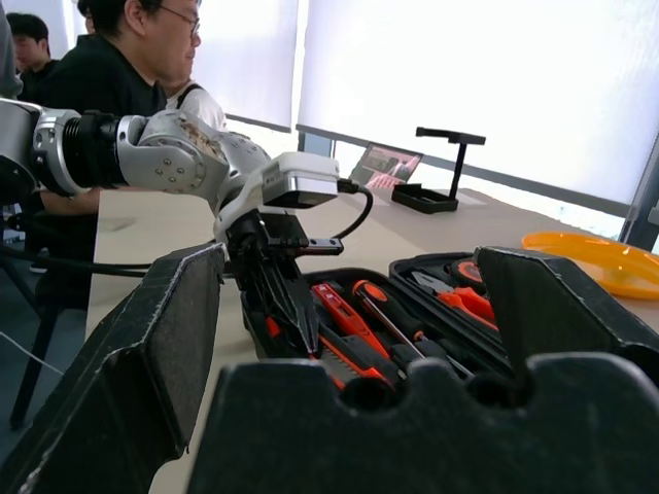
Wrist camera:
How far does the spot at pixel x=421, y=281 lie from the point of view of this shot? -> Around 39.7 cm
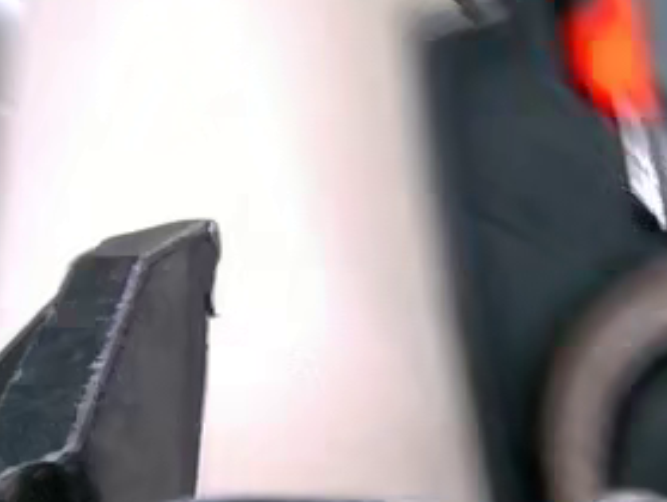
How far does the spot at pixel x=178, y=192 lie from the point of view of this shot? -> Around 19.5 cm
